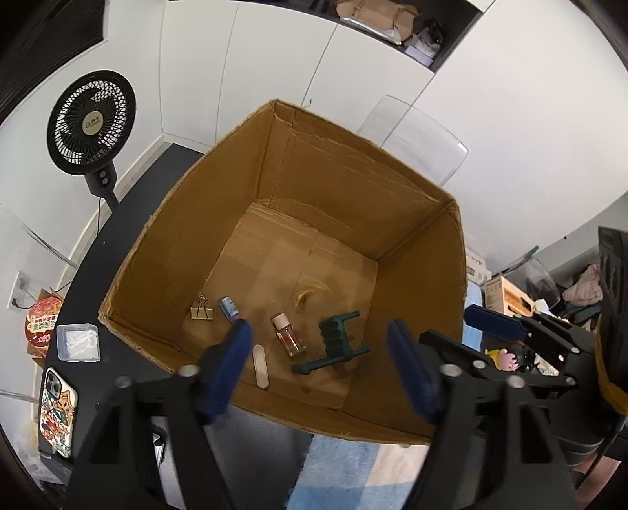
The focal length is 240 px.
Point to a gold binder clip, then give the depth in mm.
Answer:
(202, 309), 307 mm

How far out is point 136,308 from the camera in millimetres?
151

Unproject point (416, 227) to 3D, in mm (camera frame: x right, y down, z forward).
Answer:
(150, -49, 349)

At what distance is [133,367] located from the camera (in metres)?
0.25

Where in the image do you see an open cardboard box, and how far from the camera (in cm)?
(165, 251), 17.6 cm

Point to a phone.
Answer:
(59, 412)

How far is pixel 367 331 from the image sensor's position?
14.54 inches

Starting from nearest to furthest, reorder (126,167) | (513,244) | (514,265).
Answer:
(126,167) < (513,244) < (514,265)

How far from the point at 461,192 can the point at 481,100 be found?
55.9cm

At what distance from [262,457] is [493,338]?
2.079 feet

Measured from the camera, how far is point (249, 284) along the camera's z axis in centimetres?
35.4

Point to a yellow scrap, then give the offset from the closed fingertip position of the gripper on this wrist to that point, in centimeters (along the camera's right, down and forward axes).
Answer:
(306,295), offset (-2.0, 2.3, 24.7)

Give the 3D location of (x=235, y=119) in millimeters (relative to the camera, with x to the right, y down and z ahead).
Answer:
(-443, -732, 1059)

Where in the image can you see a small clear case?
[77, 342]

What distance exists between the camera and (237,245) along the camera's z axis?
0.37m

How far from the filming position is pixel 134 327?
6.00 inches

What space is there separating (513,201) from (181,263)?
154.8 centimetres

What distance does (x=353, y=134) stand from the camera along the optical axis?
0.854ft

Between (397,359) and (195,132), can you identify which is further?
(195,132)

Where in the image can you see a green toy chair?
(336,345)

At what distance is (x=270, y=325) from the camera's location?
340 mm

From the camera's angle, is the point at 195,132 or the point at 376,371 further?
the point at 195,132

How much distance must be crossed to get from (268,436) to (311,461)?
80mm
